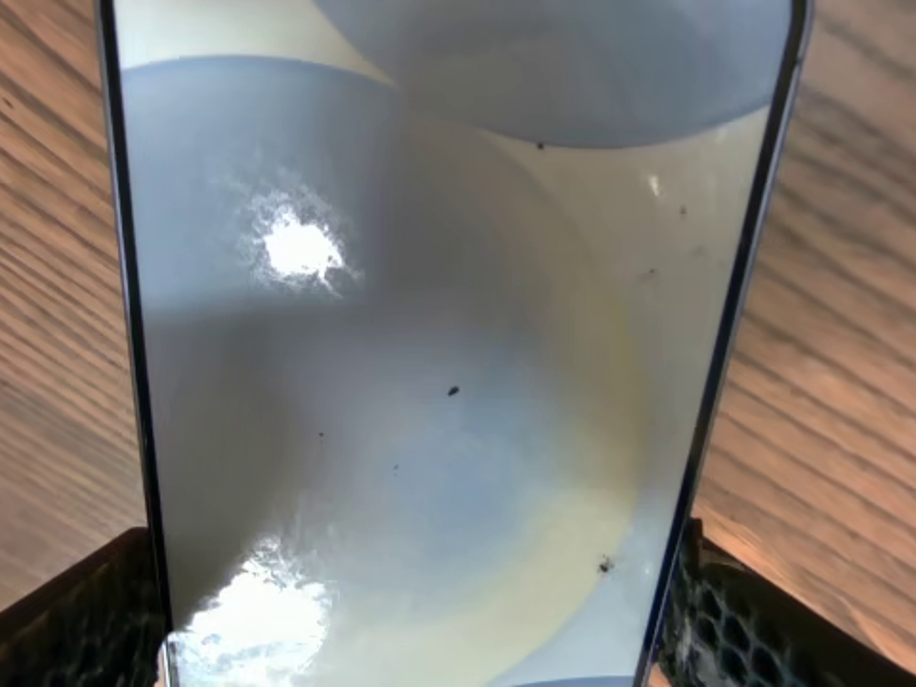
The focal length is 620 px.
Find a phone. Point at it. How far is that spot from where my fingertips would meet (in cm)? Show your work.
Where the fingertips would meet: pixel (419, 565), depth ≈ 9.5 cm
Phone: pixel (443, 184), depth ≈ 7.4 cm
Forward = object depth − fingertip depth = 7.4 − 9.5 = -2.1 cm
Right of the fingertips ≈ 0.3 cm
Down from the fingertips ≈ -5.3 cm
Straight-line distance = √(forward² + right² + down²) = √((-2.1)² + 0.3² + (-5.3)²) = 5.7 cm
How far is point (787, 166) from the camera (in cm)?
10.5
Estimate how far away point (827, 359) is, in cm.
11.8
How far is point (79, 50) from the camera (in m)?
0.11
